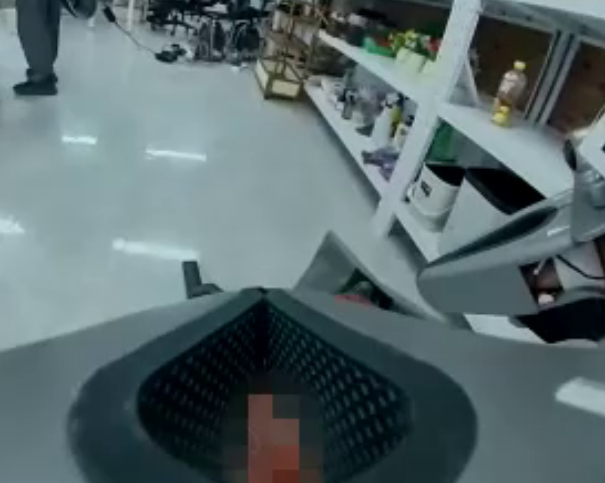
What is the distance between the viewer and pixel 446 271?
186 mm

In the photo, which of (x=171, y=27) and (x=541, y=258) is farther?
(x=171, y=27)

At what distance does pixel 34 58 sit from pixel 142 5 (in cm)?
374.9

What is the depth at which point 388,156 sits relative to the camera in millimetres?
1471

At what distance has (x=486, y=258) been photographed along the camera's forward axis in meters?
0.167

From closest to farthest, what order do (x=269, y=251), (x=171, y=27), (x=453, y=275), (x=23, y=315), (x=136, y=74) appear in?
(x=453, y=275)
(x=23, y=315)
(x=269, y=251)
(x=136, y=74)
(x=171, y=27)

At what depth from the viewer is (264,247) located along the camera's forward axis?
121.4 centimetres

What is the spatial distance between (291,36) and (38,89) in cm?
201.4

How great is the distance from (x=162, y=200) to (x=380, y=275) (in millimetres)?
863

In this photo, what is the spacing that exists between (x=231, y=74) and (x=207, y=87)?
0.524 meters

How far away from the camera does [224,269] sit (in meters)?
1.085

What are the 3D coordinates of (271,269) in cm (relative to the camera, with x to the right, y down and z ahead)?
(-10.2, 9.4, 114.8)

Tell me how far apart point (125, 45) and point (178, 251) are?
9.577 ft

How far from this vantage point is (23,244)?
87.4 centimetres

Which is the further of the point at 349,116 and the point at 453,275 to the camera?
the point at 349,116

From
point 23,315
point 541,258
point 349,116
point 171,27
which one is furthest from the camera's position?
point 171,27

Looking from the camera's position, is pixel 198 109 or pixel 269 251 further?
pixel 198 109

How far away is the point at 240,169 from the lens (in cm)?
154.7

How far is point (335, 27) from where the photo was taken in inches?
72.84

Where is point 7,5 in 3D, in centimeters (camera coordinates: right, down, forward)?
(-416.2, -298.2, 279.5)

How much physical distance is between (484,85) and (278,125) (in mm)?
1258

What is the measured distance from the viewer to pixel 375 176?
1.473 meters

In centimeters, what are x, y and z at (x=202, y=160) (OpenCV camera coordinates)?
(-47.5, -37.1, 151.4)
